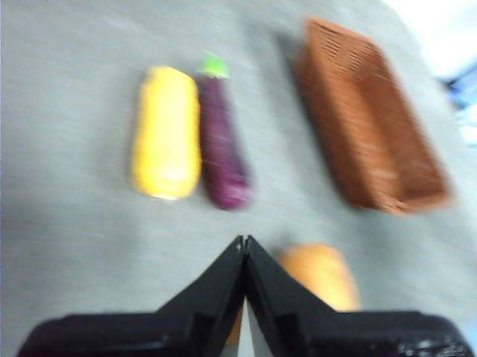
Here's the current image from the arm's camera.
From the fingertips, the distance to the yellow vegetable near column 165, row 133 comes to 15 centimetres.
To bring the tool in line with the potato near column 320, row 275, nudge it right.
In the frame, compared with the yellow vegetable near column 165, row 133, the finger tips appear lower.
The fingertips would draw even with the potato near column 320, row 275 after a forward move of 11 centimetres.
